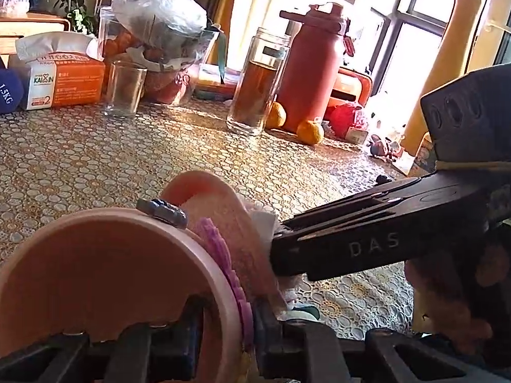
the tissue box located at 66,77-the red flask located at 310,61 closer to camera:
the tissue box
the tea jar located at 260,87 depth value:
23.0in
the tea jar located at 260,87 width, estimated:
2.3in
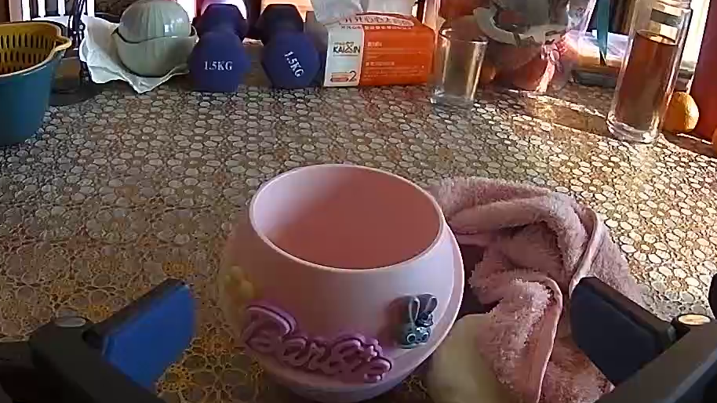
the patterned table located at 76,186-the tea bottle located at 649,65 closer to camera:
the patterned table
the pale yellow cloth located at 476,394 depth value:
9.3in
